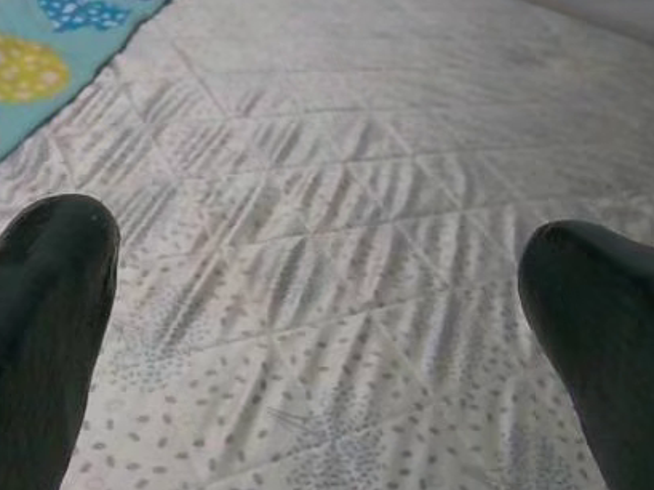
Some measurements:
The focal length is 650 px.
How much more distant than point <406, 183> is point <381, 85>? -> Around 14.9 cm
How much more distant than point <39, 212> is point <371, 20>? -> Around 94.2 cm
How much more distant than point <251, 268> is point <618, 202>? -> Around 26.7 cm
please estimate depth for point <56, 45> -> Around 73.4 cm
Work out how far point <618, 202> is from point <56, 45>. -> Around 71.7 cm
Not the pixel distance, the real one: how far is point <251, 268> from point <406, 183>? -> Around 24.0 cm
